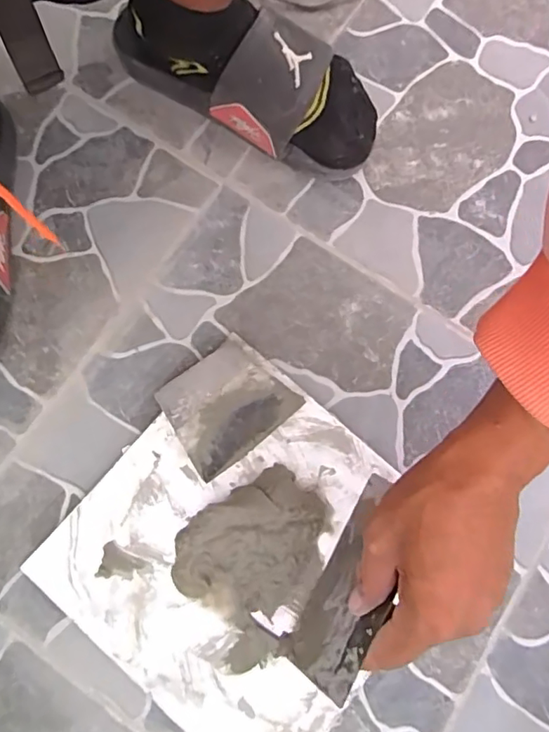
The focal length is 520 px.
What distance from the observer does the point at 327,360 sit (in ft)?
1.489

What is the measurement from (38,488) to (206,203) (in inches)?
11.27

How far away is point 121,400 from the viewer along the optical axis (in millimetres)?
443

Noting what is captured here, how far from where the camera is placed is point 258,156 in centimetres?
49.2

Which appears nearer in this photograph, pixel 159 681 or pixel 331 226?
pixel 159 681

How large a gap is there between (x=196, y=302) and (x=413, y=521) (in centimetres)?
27.2

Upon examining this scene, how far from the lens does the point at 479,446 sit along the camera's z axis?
0.255 m

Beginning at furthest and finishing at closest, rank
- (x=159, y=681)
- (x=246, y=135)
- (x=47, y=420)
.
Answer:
(x=246, y=135)
(x=47, y=420)
(x=159, y=681)

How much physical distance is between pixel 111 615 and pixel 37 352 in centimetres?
22.2

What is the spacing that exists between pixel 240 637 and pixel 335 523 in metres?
0.110

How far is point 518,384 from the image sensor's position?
231mm

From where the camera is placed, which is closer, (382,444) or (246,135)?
(382,444)

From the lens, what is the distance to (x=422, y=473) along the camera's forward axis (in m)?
0.280

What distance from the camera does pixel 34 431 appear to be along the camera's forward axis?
438 millimetres

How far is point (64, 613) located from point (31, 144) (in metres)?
0.414

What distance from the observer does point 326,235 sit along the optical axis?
18.75 inches

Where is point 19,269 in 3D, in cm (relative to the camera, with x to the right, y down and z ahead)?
(-22.8, -8.6, 46.7)

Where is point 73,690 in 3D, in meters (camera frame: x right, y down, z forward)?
(-0.150, 0.242, 0.395)

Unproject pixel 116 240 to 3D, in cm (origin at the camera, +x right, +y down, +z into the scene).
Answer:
(-14.4, -11.4, 47.4)

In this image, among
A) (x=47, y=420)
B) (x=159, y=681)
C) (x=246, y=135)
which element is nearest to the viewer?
(x=159, y=681)

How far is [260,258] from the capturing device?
47.4 cm

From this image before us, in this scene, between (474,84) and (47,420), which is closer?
(47,420)

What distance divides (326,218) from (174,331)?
17.4 centimetres
